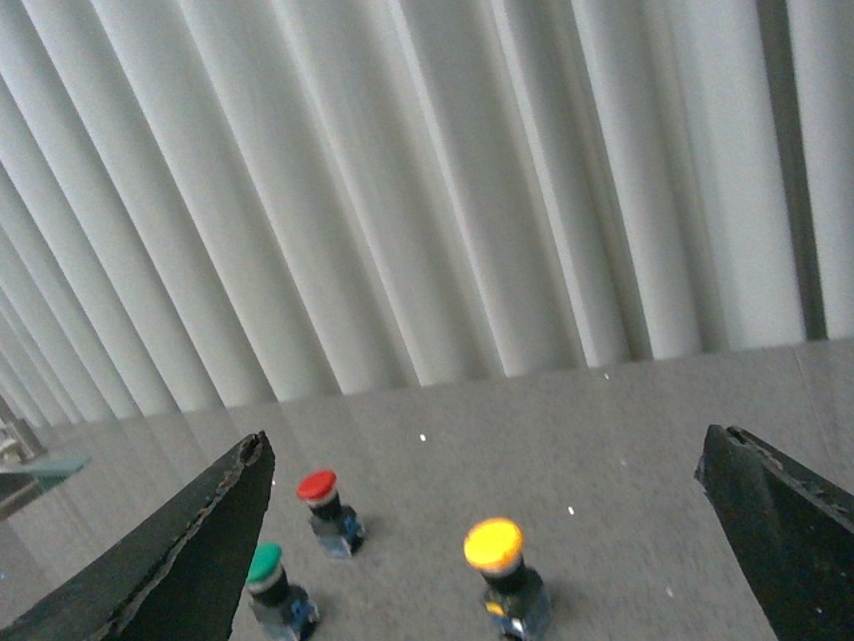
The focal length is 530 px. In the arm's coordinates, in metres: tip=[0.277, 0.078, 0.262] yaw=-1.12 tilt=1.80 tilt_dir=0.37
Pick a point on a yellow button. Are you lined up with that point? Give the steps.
Yellow button: at (494, 541)
Spot straight below the gripper: below the picture
Error right in the picture ≈ -0.027 m
Error up in the picture ≈ 0.191 m
Picture right, in the arm's axes = (cos(yaw), sin(yaw)) = (cos(-1.12), sin(-1.12)) = (0.436, -0.900)
Picture up, in the arm's axes = (-sin(yaw), cos(yaw)) = (0.900, 0.436)
Move = error right × picture right + error up × picture up = -0.027 × (0.436, -0.900) + 0.191 × (0.900, 0.436) = (0.160, 0.108) m
Target = tip + move = (0.277, 0.078) + (0.160, 0.108) = (0.437, 0.186) m
Length of the move = √(0.160² + 0.108²) = 0.193 m
Lined up (within 0.02 m)? 0.193 ≥ 0.02, so no
